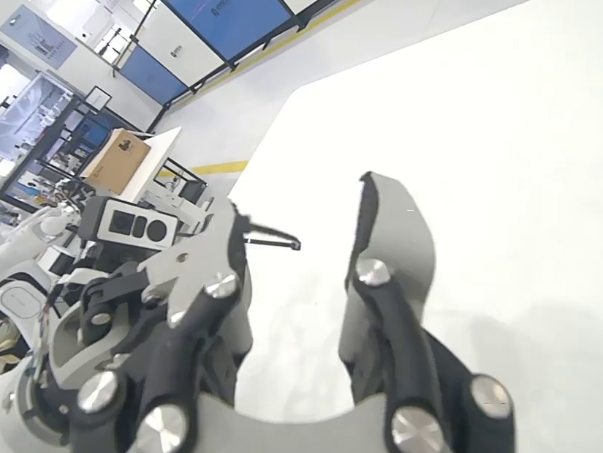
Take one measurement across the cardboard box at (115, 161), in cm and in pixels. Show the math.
True size ≈ 31.0 cm
Edges: (97, 188), (134, 135)
Apparent size = √((134 − 97)² + (188 − 135)²) = 65 px
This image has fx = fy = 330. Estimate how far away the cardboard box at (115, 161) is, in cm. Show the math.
Depth = focal length × true size / apparent size = 330 × 31.0 / 65 = 157.4 cm
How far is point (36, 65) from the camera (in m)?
3.993
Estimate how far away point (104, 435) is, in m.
0.064
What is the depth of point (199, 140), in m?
3.522
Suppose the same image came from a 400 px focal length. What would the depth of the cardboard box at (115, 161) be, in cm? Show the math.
Depth = focal length × true size / apparent size = 400 × 31.0 / 65 = 190.8 cm
